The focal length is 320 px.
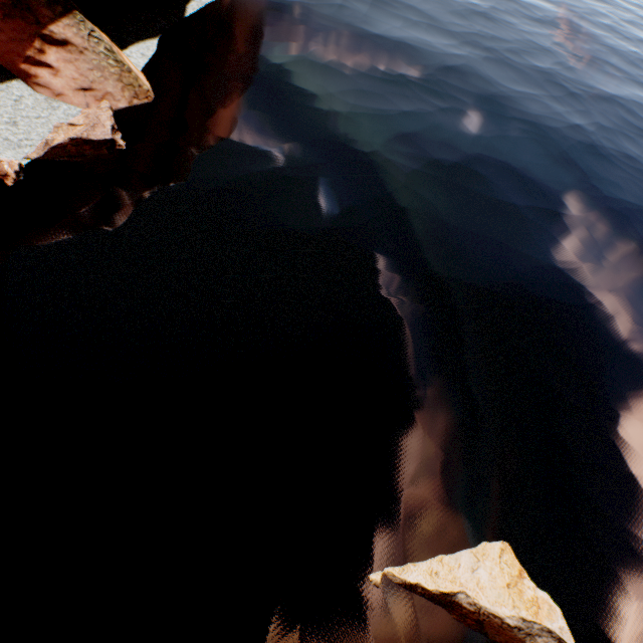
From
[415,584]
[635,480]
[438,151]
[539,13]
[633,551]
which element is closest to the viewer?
[415,584]

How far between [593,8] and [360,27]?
151 ft

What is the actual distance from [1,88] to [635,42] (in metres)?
59.8

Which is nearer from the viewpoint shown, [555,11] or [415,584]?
[415,584]

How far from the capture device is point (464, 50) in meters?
23.0

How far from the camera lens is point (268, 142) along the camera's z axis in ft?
41.2

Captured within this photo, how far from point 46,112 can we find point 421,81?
59.8ft

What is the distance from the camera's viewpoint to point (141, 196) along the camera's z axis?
32.1 ft

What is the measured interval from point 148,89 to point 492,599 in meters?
18.2

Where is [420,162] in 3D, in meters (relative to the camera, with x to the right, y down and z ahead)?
(4.38, -7.04, 14.22)

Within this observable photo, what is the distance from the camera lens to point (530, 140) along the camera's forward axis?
706 inches

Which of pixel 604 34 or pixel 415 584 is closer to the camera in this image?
pixel 415 584

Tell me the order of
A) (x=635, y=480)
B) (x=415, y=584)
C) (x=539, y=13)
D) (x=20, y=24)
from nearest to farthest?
(x=415, y=584)
(x=635, y=480)
(x=20, y=24)
(x=539, y=13)

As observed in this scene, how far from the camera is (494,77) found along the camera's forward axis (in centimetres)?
2158

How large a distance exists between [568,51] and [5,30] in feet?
132

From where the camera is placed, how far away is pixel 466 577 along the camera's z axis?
6.34m

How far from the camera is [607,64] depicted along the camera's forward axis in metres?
29.8

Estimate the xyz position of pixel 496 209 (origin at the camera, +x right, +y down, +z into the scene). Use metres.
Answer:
(7.47, -4.77, 13.70)

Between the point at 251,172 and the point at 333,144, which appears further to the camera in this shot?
the point at 333,144

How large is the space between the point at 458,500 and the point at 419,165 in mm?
12897

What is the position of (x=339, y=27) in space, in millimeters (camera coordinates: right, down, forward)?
(1089, -18210, 19922)

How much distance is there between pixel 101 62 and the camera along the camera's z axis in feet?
37.5

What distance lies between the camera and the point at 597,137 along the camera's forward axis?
66.1 feet
